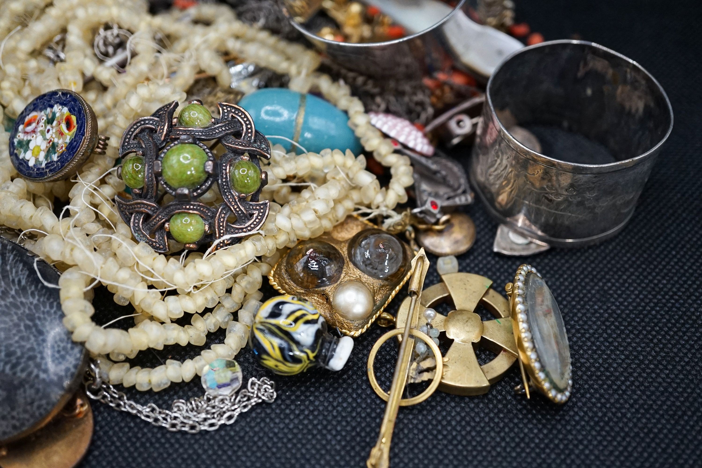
The distance of pixel <238, 241> from the celtic knot brooch at <192, 176> is about 2.0 cm.
The depth of the brass circular ring is 19.2 cm.
Going straight from the turquoise egg bead at <300, 120> to the brass circular ring at <436, 374> covers 7.6 cm.
Of the turquoise egg bead at <300, 120> and the celtic knot brooch, nearest the camera position is the celtic knot brooch.
